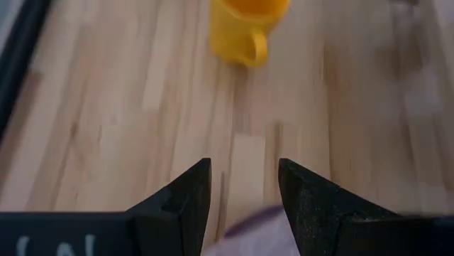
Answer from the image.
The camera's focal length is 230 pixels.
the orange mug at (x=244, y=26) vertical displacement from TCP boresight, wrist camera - up by 7.5 centimetres
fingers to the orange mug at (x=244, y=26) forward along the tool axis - 16.1 centimetres
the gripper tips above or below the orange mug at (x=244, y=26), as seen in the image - below
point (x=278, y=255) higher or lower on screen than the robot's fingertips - lower
